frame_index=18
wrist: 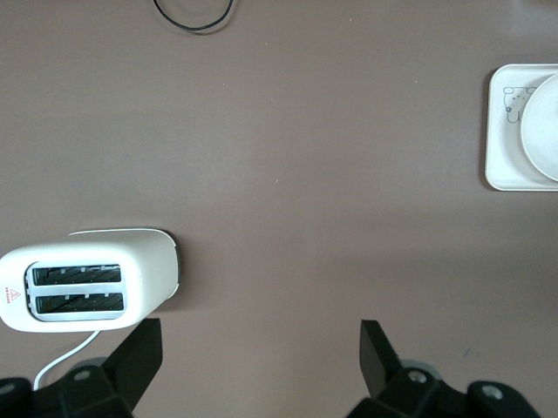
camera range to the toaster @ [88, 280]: 51.9 cm
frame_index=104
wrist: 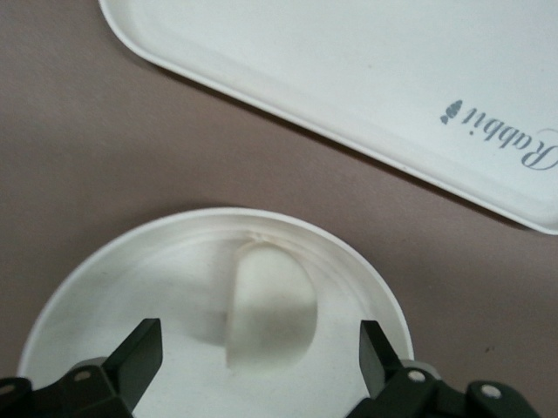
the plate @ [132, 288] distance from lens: 17.4 cm
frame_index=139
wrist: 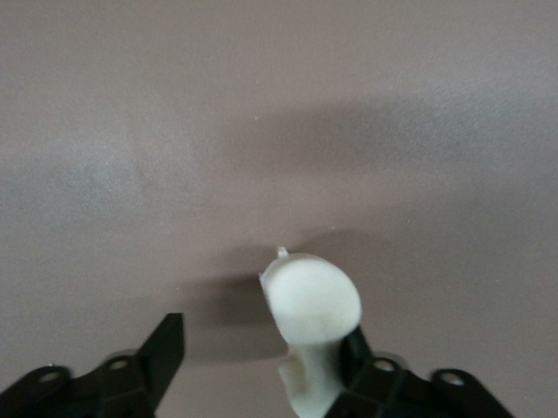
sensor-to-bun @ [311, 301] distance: 13.2 cm
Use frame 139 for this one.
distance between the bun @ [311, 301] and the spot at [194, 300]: 7.4 cm
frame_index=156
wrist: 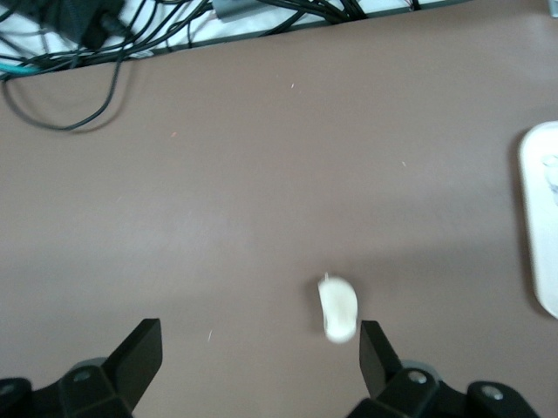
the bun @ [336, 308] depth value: 36.1 cm
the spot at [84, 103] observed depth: 41.7 cm
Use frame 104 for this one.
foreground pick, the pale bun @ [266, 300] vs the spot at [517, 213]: the pale bun @ [266, 300]
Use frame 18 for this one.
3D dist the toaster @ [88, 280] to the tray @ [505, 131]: 74.6 cm
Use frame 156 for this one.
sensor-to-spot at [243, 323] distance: 39.9 cm
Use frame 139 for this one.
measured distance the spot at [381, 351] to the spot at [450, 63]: 15.3 cm
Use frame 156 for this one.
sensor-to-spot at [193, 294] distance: 40.3 cm
